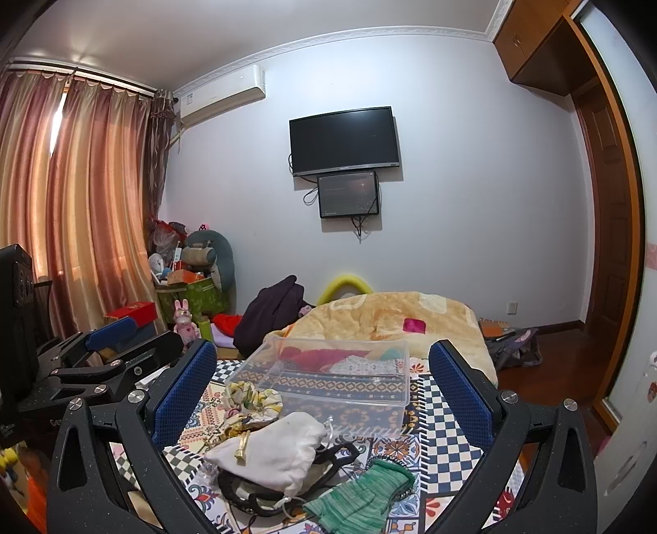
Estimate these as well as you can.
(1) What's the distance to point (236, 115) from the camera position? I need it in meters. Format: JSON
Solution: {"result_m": 1.75}
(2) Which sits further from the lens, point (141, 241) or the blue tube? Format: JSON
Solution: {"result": null}
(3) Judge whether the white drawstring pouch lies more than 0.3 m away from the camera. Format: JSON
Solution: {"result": false}
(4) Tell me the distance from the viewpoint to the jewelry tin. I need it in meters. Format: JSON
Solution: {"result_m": null}
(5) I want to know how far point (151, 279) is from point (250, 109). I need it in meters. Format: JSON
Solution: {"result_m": 1.57}
